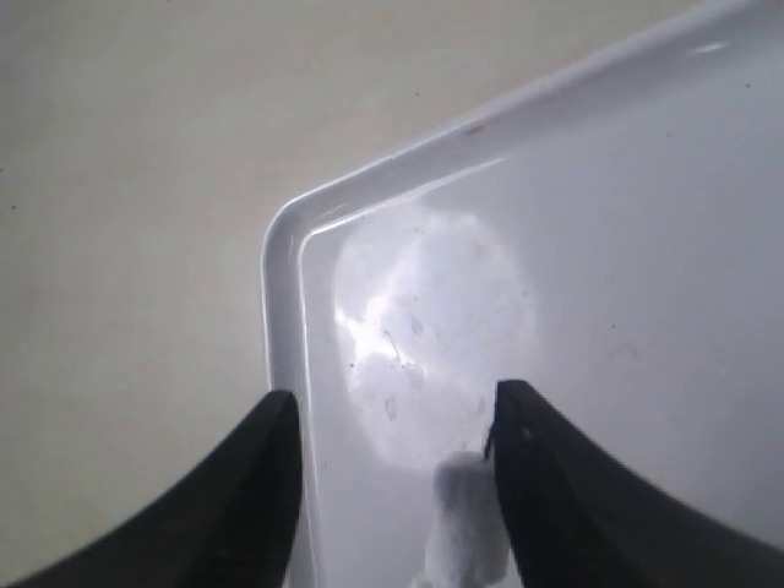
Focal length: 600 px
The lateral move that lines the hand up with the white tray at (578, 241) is 6.3cm to the right.
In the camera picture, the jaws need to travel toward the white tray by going up.
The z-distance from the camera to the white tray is 20.3cm.
